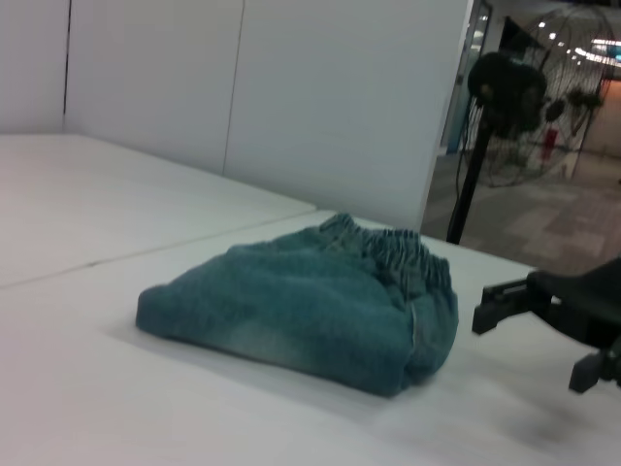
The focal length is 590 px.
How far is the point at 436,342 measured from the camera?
46.8 centimetres

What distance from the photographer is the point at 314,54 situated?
3.348ft

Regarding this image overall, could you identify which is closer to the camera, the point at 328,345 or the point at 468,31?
the point at 328,345

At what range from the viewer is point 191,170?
43.74 inches

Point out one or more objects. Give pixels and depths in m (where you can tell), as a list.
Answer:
- shorts (302, 306): 0.452 m
- black standing fan (505, 87)

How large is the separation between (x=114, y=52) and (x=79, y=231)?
647 mm

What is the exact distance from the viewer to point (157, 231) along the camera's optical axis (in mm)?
722

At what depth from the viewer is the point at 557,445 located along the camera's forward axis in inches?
15.94

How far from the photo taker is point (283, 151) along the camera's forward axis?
42.40 inches

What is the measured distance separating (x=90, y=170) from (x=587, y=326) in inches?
31.70

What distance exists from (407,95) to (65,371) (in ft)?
2.390

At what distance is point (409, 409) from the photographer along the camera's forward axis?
419 mm

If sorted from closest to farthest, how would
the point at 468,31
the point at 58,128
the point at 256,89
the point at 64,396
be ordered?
the point at 64,396, the point at 468,31, the point at 256,89, the point at 58,128

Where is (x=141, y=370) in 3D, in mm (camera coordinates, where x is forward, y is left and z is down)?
(410, 112, 93)

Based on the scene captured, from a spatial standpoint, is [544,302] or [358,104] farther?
[358,104]

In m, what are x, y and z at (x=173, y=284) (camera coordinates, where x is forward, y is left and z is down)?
(0.472, 0.104, 0.039)

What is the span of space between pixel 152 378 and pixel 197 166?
80.3 cm

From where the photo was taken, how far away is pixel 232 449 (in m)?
0.344
